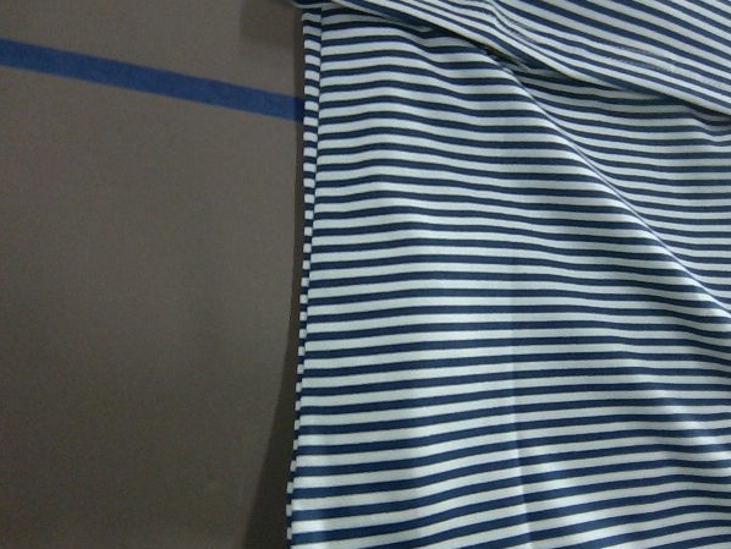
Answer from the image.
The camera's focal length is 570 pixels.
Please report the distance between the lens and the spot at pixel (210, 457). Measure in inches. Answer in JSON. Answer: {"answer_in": 7.3}
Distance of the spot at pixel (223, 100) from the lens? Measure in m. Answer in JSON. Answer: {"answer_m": 0.211}
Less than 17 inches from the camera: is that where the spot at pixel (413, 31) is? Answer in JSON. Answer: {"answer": true}
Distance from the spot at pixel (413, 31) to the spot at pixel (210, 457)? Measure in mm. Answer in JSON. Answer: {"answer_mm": 181}
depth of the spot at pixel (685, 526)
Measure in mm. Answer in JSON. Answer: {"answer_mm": 231}
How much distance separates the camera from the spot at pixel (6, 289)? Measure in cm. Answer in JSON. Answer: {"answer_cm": 17.9}
